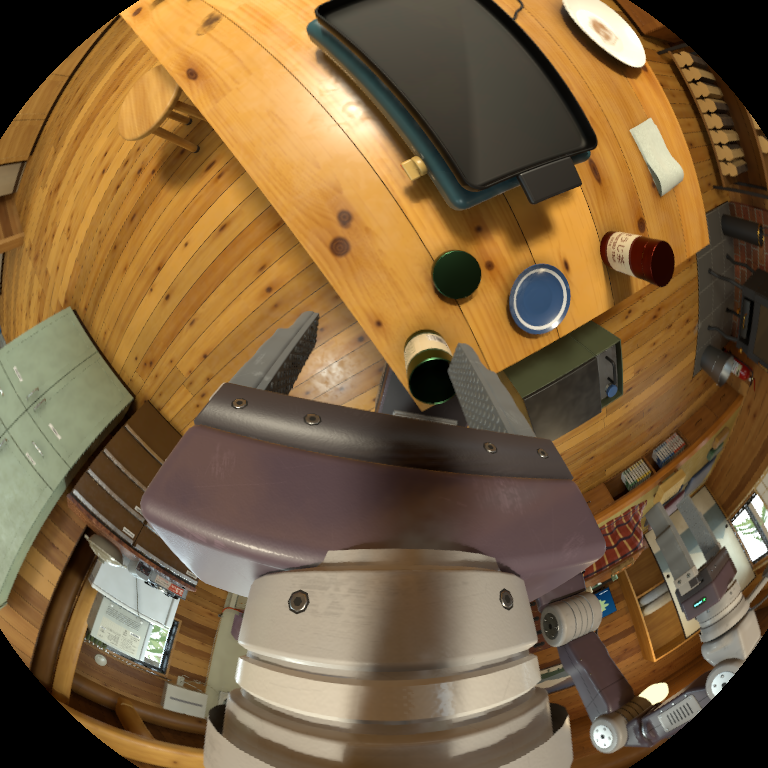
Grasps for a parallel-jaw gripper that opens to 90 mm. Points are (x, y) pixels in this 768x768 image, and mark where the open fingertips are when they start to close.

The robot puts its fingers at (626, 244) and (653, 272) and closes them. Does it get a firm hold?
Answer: No

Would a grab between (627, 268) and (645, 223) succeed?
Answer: No

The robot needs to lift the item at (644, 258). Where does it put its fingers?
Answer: [[645, 286], [651, 232]]

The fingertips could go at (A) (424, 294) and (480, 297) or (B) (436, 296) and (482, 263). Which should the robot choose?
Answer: B

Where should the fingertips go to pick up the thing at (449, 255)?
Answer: [[439, 297], [470, 248]]

